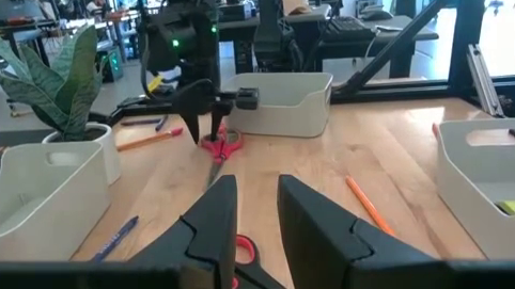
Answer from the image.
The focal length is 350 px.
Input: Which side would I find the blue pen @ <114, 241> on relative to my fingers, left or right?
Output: left
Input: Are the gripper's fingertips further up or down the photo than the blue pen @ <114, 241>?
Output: up
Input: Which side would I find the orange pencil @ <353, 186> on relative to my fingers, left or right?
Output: right
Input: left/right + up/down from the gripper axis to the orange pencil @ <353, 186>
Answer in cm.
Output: 14.5 to the right, 15.2 down
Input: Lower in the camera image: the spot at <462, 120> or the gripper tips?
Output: the gripper tips
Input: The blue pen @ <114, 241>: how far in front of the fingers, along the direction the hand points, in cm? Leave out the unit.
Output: 21.2
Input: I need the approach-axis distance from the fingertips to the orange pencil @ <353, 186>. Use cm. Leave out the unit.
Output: 28.1
